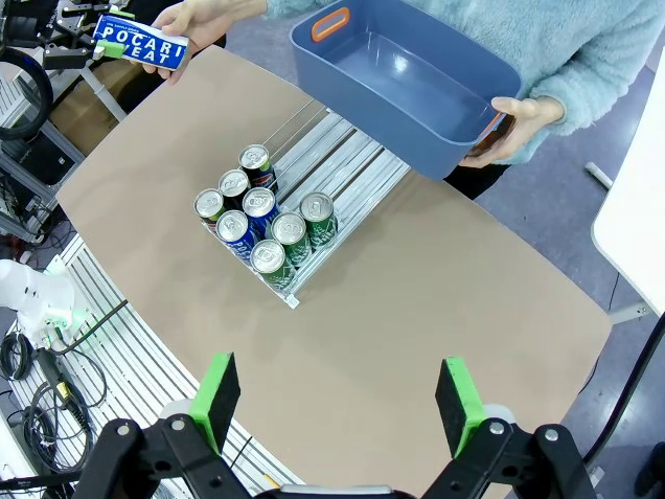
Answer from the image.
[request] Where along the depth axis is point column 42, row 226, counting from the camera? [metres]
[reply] 1.687 metres
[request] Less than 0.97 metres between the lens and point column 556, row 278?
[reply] Yes
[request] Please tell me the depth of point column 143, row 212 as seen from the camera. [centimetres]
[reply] 74.2 centimetres
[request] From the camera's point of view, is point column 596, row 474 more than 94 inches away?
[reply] No
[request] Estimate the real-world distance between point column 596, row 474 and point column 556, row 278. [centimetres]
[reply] 134.5 centimetres
